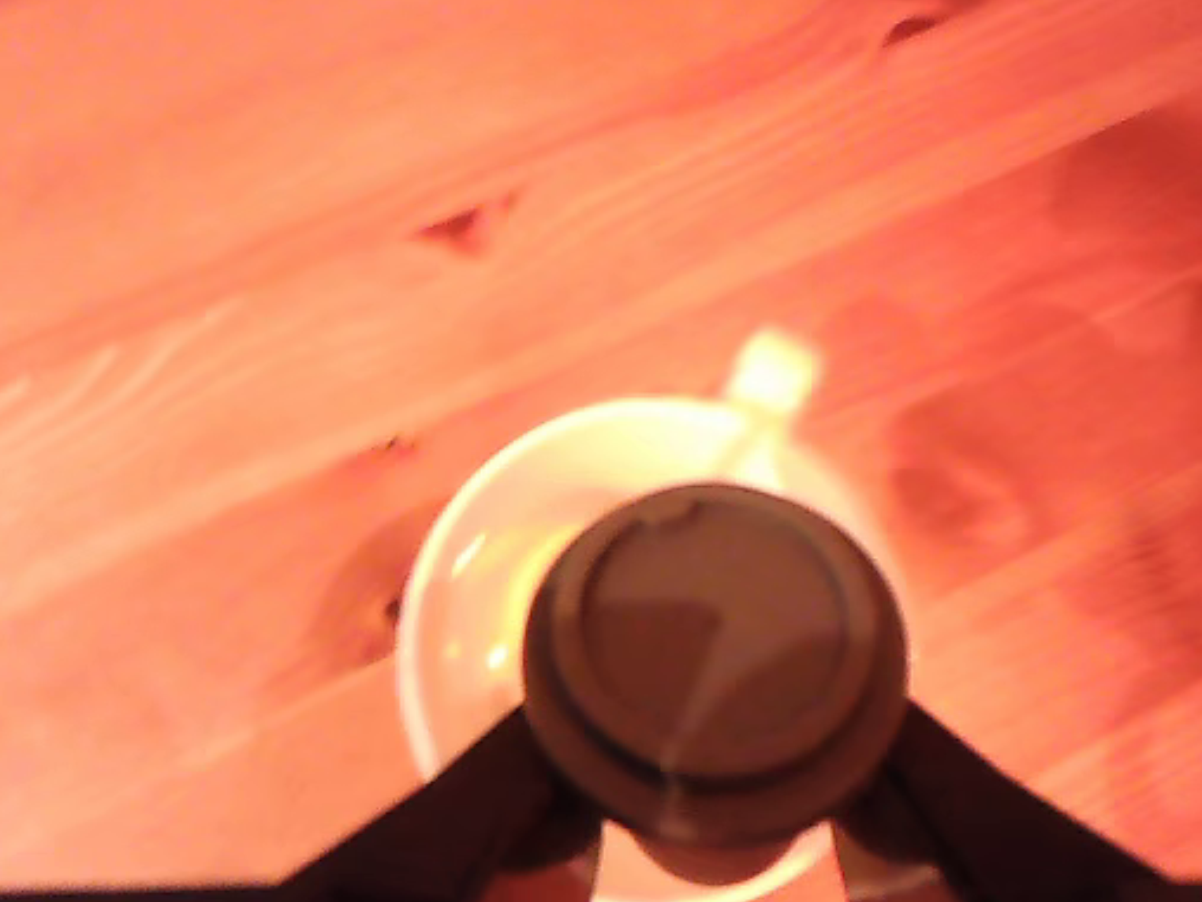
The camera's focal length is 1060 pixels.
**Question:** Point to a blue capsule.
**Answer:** no blue capsule visible

